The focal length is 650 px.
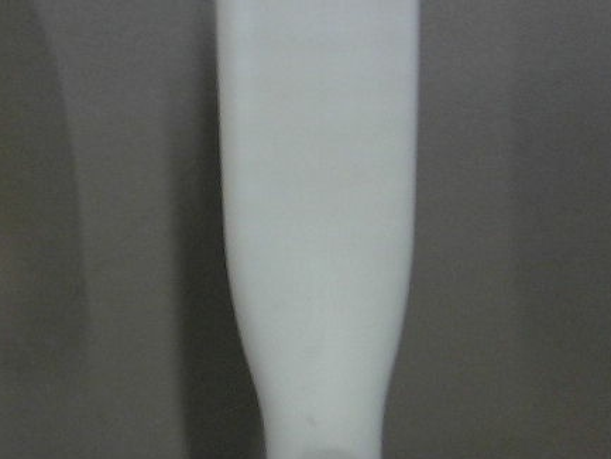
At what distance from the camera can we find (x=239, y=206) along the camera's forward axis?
12.5cm

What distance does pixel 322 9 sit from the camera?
11.8cm

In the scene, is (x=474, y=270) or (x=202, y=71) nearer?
(x=202, y=71)

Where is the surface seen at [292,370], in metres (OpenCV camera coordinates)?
(-0.003, 0.028, 0.127)

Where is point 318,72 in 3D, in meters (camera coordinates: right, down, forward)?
(0.002, -0.029, 0.120)

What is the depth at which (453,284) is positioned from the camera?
0.278 m

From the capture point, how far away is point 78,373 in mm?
273

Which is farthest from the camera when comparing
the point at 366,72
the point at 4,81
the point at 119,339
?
the point at 119,339

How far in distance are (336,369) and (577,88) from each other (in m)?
0.193

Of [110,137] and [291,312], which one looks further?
[110,137]

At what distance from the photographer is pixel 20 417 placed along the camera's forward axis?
0.274 metres

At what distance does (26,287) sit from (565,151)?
0.228 m

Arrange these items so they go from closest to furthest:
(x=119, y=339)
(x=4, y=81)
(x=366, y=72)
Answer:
(x=366, y=72) < (x=4, y=81) < (x=119, y=339)

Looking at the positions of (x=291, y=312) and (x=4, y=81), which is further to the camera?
(x=4, y=81)

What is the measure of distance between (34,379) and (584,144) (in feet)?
0.816

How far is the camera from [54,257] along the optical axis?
0.866ft

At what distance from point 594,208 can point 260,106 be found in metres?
0.201

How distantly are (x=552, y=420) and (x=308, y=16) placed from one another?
236 millimetres

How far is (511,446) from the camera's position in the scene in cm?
29.1

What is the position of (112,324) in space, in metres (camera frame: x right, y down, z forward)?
(-0.082, 0.040, 0.270)

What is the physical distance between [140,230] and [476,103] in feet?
0.476

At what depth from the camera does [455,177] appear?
0.271 meters

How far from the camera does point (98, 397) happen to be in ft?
0.902
